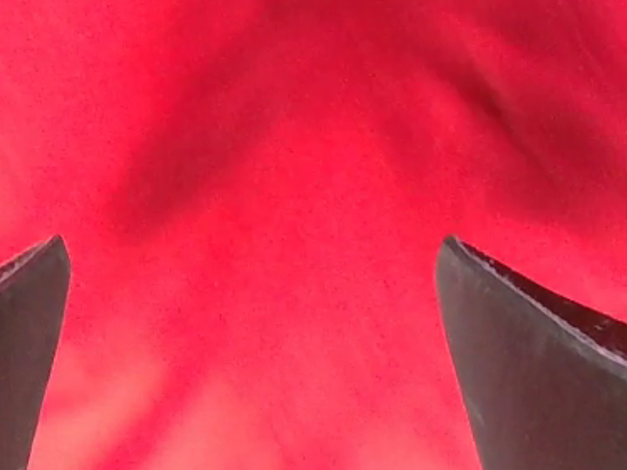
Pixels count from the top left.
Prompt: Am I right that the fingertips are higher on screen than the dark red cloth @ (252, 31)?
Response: no

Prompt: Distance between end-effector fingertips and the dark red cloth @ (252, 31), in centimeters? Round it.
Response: 5

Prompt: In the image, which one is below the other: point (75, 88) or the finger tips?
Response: the finger tips

